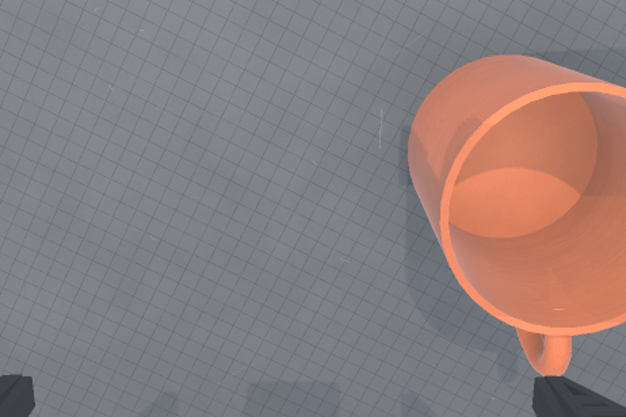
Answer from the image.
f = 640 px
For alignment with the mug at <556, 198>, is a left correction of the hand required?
no
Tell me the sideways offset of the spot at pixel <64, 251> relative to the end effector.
12.0 centimeters to the left
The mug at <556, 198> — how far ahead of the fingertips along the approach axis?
18.3 centimeters
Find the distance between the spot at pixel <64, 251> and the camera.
31.8 centimeters
